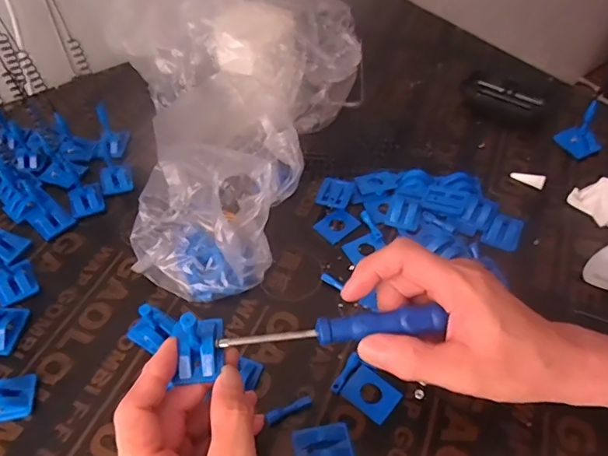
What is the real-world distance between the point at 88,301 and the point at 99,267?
0.131ft

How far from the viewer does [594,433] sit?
0.366m

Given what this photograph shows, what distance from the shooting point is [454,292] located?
30.2 cm

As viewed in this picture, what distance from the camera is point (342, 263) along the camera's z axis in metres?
0.475

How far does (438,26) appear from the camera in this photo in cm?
75.8

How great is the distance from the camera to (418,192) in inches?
20.55

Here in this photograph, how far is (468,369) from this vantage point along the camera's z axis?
0.980 ft

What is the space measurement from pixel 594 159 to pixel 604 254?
0.587 ft

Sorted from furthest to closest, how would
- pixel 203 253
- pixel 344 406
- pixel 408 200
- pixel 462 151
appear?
pixel 462 151, pixel 408 200, pixel 203 253, pixel 344 406

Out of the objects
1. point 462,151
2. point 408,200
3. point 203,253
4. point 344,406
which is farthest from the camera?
point 462,151

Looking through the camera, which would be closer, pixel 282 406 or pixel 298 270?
pixel 282 406

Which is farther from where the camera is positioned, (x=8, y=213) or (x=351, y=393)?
(x=8, y=213)

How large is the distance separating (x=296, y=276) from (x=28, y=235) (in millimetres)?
289

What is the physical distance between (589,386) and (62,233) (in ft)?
1.607

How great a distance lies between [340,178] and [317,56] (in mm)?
139

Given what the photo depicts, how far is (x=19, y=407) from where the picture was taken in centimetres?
38.3

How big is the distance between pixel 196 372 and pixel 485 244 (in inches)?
12.24

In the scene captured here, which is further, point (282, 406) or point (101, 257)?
point (101, 257)

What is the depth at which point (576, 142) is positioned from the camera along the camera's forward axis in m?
0.556

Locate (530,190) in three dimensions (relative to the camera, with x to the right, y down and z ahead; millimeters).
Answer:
(249, -41, 530)

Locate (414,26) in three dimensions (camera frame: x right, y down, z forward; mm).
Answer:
(175, -317, 761)

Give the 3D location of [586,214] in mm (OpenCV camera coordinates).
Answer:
(293, -14, 499)

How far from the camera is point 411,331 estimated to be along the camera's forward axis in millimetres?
316
